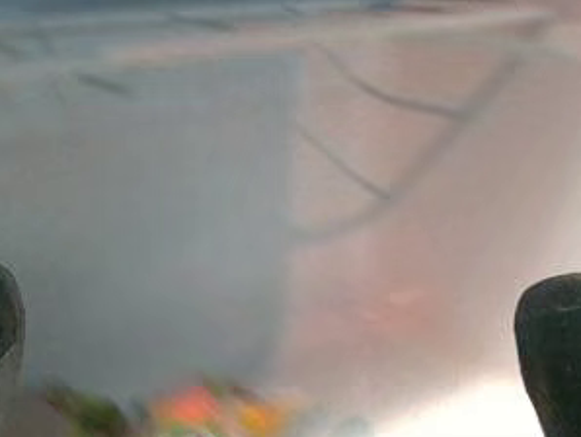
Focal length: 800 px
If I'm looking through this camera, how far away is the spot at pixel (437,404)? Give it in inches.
15.2 in
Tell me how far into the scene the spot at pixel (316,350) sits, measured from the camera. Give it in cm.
42.1 cm
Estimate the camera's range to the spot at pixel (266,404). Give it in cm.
34.7 cm
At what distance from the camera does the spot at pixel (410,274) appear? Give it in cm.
44.0 cm
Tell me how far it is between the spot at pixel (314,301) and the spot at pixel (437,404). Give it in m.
0.086 m
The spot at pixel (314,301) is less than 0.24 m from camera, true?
Nope
